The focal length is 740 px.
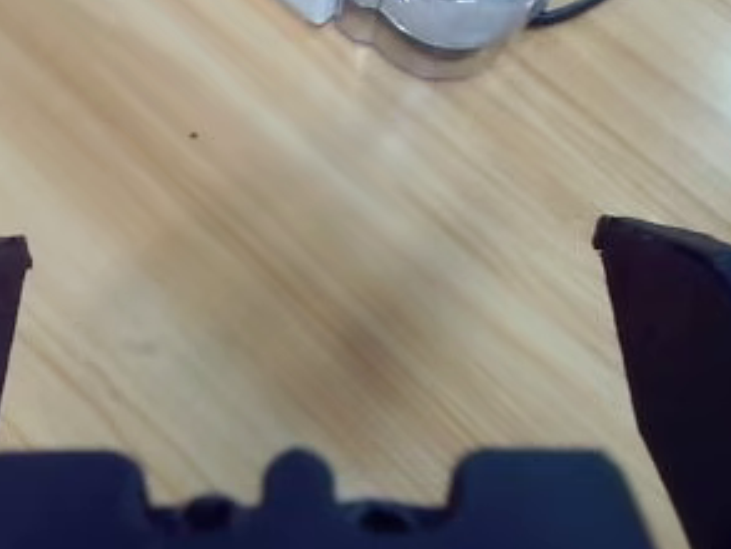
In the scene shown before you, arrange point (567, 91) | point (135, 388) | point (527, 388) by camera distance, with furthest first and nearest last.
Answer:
point (567, 91)
point (527, 388)
point (135, 388)

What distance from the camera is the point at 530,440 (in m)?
0.290

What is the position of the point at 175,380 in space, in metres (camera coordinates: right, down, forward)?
(-0.073, 0.041, 0.278)

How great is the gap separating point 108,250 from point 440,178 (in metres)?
0.140

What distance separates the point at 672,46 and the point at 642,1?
1.01 inches

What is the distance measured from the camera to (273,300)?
0.292 meters

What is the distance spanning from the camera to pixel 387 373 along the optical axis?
0.290 m

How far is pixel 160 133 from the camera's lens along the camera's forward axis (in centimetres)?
30.5

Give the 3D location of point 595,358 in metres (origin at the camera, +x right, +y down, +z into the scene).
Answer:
(0.090, 0.033, 0.303)

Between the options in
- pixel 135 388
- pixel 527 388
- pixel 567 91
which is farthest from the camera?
pixel 567 91

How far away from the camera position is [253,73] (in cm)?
31.8

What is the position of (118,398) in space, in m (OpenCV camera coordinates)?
(-0.094, 0.047, 0.273)

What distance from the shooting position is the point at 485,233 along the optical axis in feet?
1.022

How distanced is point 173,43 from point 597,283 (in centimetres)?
20.6

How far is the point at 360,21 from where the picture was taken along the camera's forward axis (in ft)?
1.043

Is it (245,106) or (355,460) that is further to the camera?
(245,106)

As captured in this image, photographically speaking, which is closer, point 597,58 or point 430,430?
point 430,430

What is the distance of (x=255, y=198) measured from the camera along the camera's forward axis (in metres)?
0.303

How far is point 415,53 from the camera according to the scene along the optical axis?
1.034ft

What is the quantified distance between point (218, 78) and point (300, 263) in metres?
0.090

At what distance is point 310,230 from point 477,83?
101 mm

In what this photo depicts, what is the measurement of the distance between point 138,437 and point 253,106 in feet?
0.476

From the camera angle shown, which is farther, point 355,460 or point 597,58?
point 597,58
